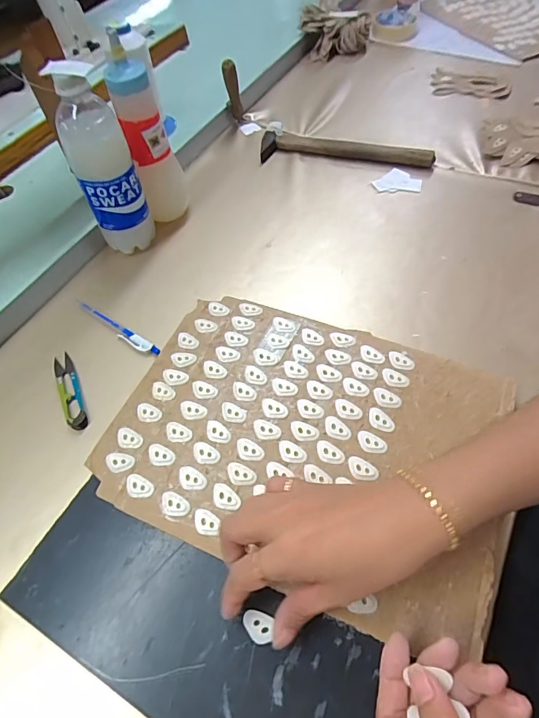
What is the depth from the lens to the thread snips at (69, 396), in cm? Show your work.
Opposite edges: (64, 353), (84, 429)
Real size parallel to the image plane: about 8.0 cm
Apparent size = sqrt((84 - 64)^2 + (429 - 353)^2) = 79 px
Focal length: about 430 px
Distance from the camera = focal length * real size / apparent size = 430 * 8.0 / 79 = 43.5 cm
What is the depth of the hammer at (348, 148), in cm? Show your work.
Opposite edges: (261, 146), (434, 153)
Real size parallel to the image plane: about 25.9 cm
Apparent size = sqrt((434 - 261)^2 + (153 - 146)^2) = 173 px
Distance from the camera = focal length * real size / apparent size = 430 * 25.9 / 173 = 64.4 cm
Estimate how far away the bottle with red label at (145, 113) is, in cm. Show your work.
Opposite edges: (109, 27), (175, 219)
Real size parallel to the image plane: about 24.1 cm
Apparent size = sqrt((175 - 109)^2 + (219 - 27)^2) = 203 px
Distance from the camera = focal length * real size / apparent size = 430 * 24.1 / 203 = 51.0 cm
